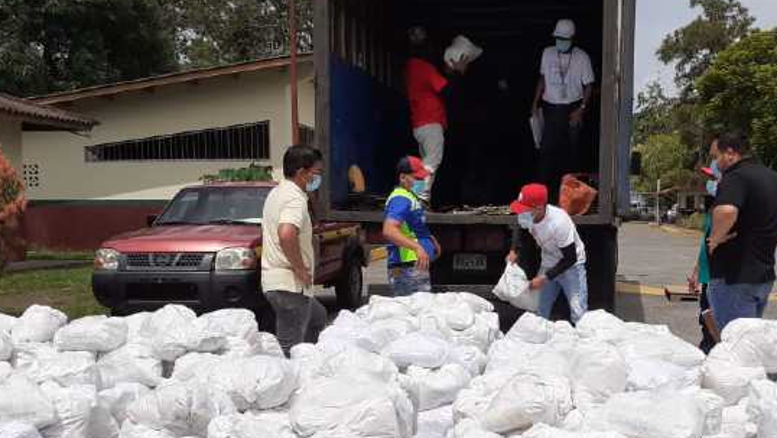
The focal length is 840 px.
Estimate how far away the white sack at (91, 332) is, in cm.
384.4
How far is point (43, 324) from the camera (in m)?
4.086
